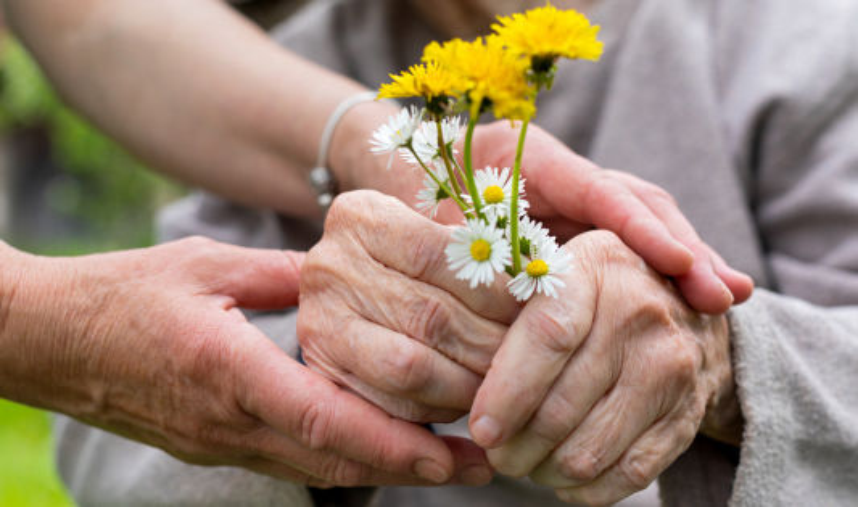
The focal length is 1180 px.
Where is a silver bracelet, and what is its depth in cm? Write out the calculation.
Position in the image: (321, 168)
Edge pixels: (316, 200), (351, 95)
Size in pixels = √((351 − 316)² + (200 − 95)²) = 111 px
True size ≈ 5.9 cm
Distance = focal length × true size / size in pixels = 1180 × 5.9 / 111 = 62.7 cm
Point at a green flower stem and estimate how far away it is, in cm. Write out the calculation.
Position in the image: (515, 201)
Edge pixels: (514, 274), (525, 119)
Size in pixels = √((525 − 514)² + (274 − 119)²) = 155 px
True size ≈ 5.5 cm
Distance = focal length × true size / size in pixels = 1180 × 5.5 / 155 = 41.9 cm
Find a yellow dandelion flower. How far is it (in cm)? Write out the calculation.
Position in the image: (486, 74)
Edge pixels: (432, 42), (535, 108)
Size in pixels = √((535 − 432)² + (108 − 42)²) = 122 px
True size ≈ 4.0 cm
Distance = focal length × true size / size in pixels = 1180 × 4.0 / 122 = 38.7 cm
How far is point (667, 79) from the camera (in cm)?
64.0
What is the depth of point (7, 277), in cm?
51.4
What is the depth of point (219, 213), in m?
0.77
